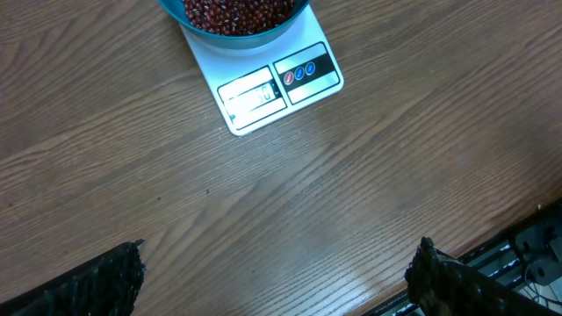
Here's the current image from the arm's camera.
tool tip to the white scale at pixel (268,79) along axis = 27.5 cm
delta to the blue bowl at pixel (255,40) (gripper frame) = left by 2.6 cm / up by 5.4 cm / forward by 22.6 cm
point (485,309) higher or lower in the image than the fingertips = lower
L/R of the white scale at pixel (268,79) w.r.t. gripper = left
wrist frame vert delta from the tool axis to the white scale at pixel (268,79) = up by 0.8 cm
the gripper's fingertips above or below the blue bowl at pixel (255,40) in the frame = below
